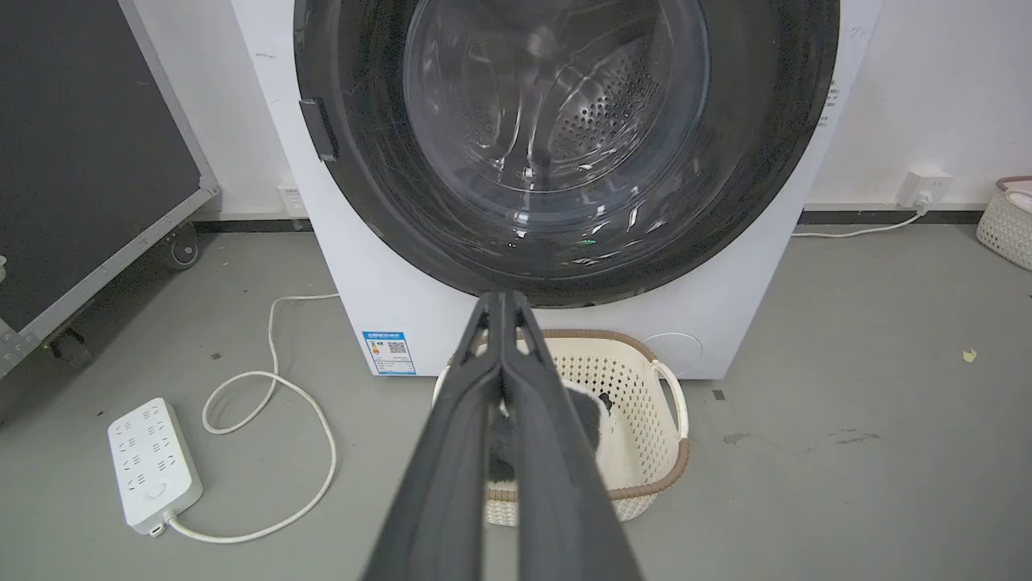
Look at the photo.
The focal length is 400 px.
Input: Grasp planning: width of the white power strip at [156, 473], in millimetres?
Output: Maybe 111 millimetres.
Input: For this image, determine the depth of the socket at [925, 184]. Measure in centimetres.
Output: Close to 93.5 centimetres.
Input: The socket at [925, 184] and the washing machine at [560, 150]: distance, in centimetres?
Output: The distance is about 108.3 centimetres.
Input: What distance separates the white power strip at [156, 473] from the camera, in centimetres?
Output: Somewhere near 58.0 centimetres.
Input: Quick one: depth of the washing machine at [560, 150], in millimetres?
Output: Depth: 476 millimetres.
